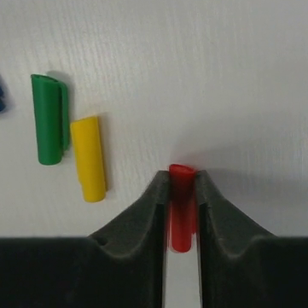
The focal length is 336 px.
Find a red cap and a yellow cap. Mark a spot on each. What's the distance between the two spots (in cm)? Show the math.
Red cap: pixel (180, 214), depth ≈ 14.8 cm
Yellow cap: pixel (88, 159), depth ≈ 15.4 cm
Gap across the image ≈ 4.9 cm
Depth gap = 15.4 - 14.8 = 0.6 cm
Total distance = √(gap across the image² + depth gap²) = √(4.9² + 0.6²) = 4.9 cm
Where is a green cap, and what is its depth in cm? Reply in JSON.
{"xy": [49, 130], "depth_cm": 15.3}
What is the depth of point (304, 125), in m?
0.14
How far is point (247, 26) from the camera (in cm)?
13.5
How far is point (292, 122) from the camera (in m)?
0.14
